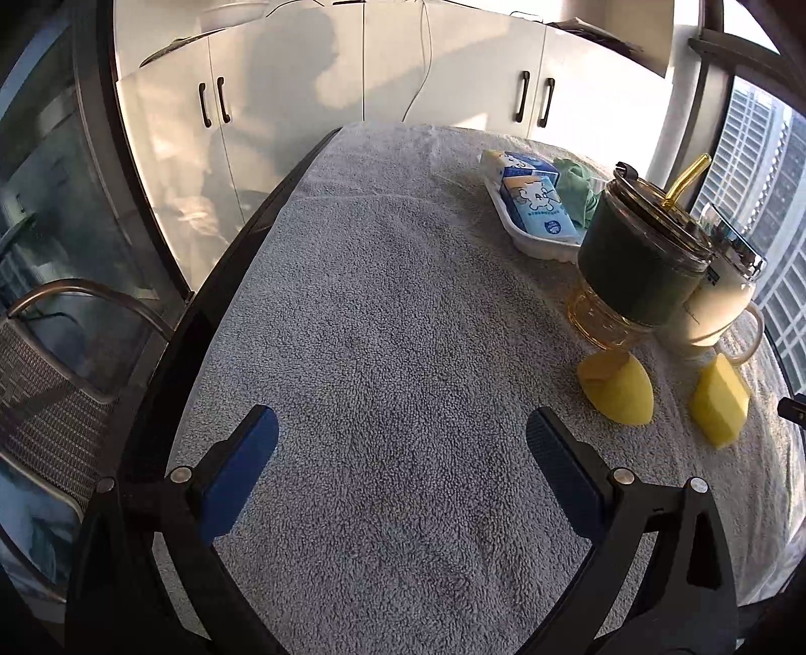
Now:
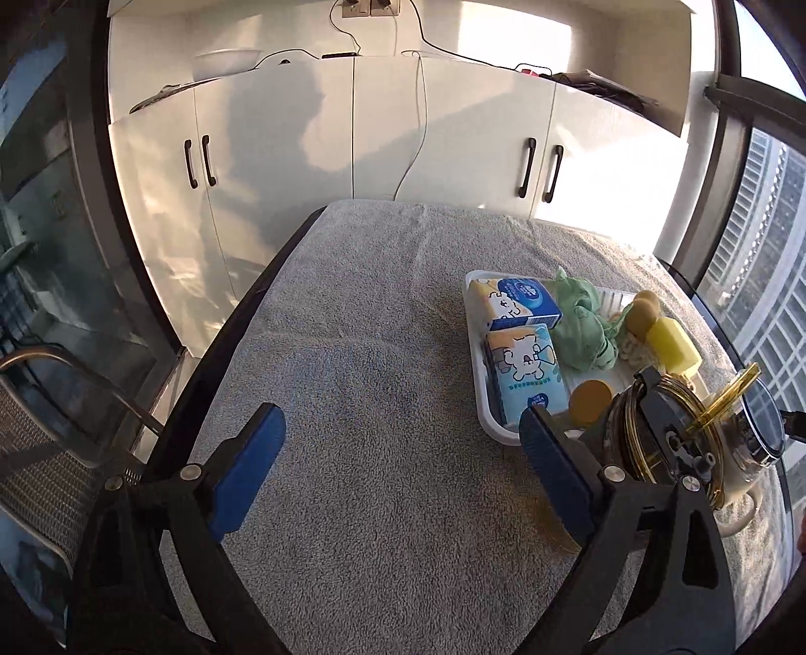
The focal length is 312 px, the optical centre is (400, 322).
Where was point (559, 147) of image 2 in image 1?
[551, 80]
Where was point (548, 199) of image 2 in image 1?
[542, 124]
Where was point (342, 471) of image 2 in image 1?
[392, 274]
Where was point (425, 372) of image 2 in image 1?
[452, 214]
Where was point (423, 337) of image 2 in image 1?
[446, 196]
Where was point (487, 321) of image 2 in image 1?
[500, 170]
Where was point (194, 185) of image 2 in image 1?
[208, 124]
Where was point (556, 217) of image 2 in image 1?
[550, 141]
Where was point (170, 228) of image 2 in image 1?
[181, 170]
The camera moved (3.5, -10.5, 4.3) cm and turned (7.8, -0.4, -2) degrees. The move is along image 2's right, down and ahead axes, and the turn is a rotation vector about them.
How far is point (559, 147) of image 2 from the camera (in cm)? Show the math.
Same point in image 1: (551, 80)
Lens distortion: too large to triangulate
Depth ≈ 48.4 cm
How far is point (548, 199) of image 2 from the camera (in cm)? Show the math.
Same point in image 1: (542, 124)
Lens distortion: too large to triangulate
Depth ≈ 56.3 cm
